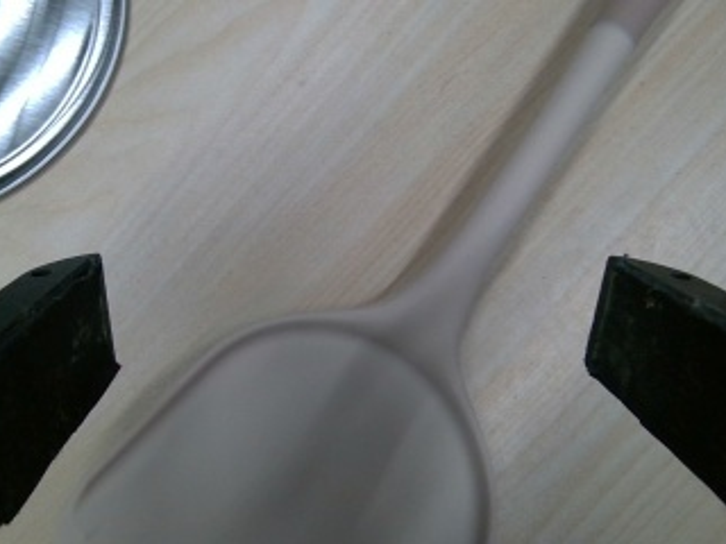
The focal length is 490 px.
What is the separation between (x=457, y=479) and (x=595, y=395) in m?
0.049

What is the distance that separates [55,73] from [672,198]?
0.680ft

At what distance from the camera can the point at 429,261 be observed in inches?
6.22

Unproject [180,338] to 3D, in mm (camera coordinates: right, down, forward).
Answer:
(-57, 21, 150)

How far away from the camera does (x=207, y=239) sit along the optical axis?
15.5cm

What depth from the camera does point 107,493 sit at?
5.60 inches

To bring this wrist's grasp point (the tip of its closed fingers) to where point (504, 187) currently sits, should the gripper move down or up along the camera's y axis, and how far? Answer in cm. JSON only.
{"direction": "up", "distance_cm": 2.9}

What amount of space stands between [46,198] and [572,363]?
176mm

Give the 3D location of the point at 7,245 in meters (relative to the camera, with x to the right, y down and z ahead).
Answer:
(-0.117, -0.009, 0.151)

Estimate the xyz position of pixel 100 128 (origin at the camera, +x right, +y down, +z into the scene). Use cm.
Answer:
(-8.9, -4.9, 15.8)

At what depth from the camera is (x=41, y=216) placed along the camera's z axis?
0.153m

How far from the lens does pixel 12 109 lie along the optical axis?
0.155 meters

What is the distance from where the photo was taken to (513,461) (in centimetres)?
15.0

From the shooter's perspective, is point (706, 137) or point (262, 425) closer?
point (262, 425)

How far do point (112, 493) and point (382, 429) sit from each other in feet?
0.277

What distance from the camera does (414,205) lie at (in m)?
0.160

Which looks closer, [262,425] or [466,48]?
[262,425]

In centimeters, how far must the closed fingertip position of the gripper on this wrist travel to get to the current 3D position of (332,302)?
4.4

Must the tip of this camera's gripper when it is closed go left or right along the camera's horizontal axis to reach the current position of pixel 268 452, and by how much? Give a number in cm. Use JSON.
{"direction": "left", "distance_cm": 2.8}

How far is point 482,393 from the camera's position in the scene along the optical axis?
153 millimetres

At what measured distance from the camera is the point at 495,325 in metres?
0.156

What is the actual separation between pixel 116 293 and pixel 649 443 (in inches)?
6.67

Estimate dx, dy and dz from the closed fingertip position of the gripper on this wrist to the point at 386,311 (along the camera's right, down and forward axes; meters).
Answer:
(0.008, 0.010, 0.042)

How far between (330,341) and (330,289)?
0.64 inches
